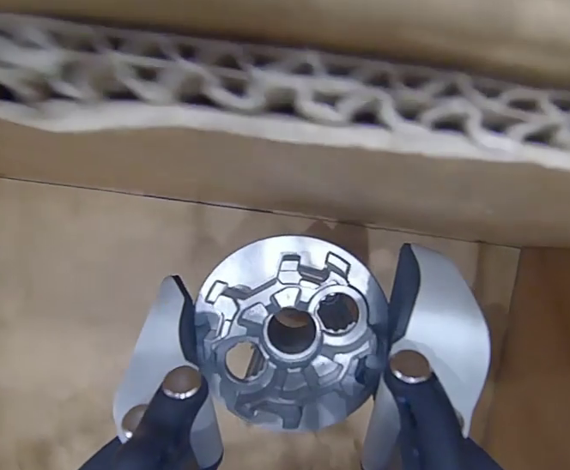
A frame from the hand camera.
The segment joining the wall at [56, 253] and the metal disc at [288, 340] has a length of 0.135 metres.
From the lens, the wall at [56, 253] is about 0.193 metres away.
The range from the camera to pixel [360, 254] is 0.180 metres.
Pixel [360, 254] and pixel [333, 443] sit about 0.087 metres from each other.
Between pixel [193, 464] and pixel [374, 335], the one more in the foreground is pixel [193, 464].
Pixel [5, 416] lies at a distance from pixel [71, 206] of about 0.106 metres.
